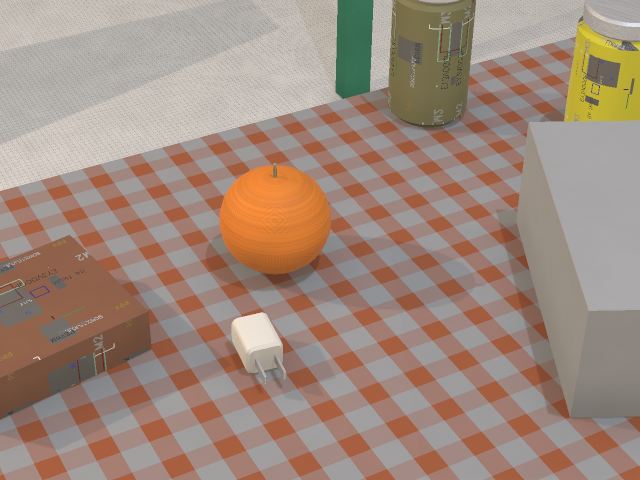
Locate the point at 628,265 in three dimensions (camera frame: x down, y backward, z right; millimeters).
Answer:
(15, -797, 184)

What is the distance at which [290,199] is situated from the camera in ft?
2.90

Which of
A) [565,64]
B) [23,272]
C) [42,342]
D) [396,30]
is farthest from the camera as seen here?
[565,64]

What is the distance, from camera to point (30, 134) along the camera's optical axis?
2341 millimetres

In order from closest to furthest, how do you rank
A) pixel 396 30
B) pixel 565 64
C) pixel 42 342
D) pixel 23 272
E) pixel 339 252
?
pixel 42 342, pixel 23 272, pixel 339 252, pixel 396 30, pixel 565 64

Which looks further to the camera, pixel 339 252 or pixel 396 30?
pixel 396 30

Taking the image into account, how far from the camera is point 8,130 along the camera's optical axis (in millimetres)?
2350

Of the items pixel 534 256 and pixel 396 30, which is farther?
pixel 396 30

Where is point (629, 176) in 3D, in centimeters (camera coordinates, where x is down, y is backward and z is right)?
(-4.2, -87.3, 20.3)

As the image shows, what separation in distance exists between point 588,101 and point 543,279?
18.2cm

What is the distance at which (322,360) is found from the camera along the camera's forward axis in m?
0.85

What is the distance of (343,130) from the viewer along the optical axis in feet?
3.53

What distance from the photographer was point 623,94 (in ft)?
3.24

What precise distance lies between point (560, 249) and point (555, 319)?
48 millimetres

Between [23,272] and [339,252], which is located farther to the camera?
[339,252]

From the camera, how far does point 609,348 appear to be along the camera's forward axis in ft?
2.56

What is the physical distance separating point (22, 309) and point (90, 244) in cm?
12.0

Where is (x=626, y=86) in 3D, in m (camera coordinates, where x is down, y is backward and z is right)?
(-0.113, -0.982, 0.226)

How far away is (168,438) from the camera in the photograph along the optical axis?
79.7 cm

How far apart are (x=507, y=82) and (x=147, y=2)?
5.670 ft

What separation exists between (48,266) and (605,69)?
0.43m

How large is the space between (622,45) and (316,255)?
274 millimetres

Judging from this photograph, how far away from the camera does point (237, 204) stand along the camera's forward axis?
889 millimetres
